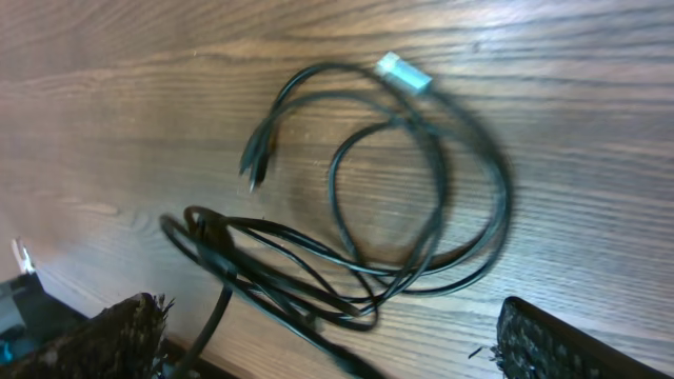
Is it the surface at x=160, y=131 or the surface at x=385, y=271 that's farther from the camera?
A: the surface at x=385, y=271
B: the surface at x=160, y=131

B

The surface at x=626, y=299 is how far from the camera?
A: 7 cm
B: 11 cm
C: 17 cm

C

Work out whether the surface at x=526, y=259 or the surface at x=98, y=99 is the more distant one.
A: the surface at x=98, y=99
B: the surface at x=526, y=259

A

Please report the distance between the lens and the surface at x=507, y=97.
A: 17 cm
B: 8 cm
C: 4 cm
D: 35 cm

A

